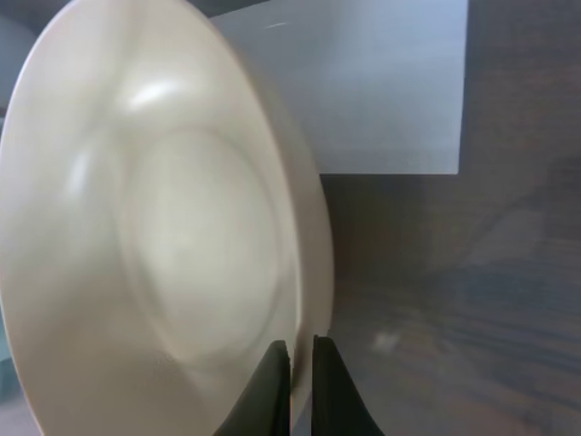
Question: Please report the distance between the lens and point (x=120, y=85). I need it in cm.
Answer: 19.2

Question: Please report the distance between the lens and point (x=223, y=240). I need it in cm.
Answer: 17.9

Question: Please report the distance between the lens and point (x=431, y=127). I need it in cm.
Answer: 13.1

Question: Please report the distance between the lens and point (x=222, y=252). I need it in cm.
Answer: 18.0

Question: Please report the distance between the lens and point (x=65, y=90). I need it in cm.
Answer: 19.2

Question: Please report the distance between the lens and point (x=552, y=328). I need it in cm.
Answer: 11.5

